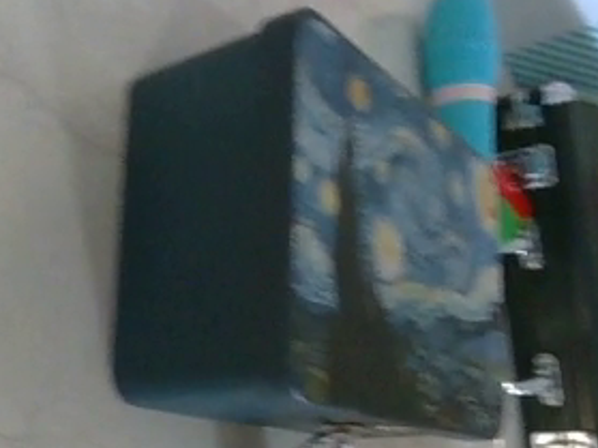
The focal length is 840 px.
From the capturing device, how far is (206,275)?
0.267 m

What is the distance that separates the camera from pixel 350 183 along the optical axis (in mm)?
286

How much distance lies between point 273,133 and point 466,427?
5.91 inches

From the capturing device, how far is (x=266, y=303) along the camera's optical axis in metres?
0.250

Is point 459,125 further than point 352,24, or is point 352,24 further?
point 459,125

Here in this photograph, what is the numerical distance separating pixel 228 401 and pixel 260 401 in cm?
1.4

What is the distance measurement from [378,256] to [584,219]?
12.66 inches

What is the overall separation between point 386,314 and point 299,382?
0.060 m

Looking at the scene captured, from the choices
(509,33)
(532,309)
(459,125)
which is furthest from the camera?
(509,33)

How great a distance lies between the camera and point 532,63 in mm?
728

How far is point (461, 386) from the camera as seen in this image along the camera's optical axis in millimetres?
338

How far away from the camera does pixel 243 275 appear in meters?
0.257

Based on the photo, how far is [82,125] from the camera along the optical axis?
0.959 feet

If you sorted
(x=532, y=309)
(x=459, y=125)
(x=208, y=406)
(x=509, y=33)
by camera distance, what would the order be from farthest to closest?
(x=509, y=33)
(x=532, y=309)
(x=459, y=125)
(x=208, y=406)

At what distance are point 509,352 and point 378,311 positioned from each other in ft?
1.108

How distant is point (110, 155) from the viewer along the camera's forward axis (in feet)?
0.987

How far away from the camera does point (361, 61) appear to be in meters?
0.306

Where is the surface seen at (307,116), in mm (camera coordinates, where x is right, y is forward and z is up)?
(2, 270, 33)

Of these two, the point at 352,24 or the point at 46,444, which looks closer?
the point at 46,444

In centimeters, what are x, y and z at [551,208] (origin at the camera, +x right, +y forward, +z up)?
(16.8, 58.0, 0.8)

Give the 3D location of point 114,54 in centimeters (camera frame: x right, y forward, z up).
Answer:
(-6.7, 31.2, 6.1)

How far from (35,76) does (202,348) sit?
10.5cm
